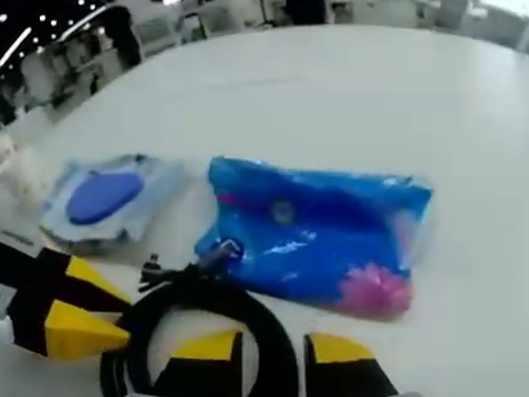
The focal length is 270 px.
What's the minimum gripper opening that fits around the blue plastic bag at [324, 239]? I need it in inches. 2.9
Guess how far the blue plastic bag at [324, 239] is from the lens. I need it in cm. 15.4
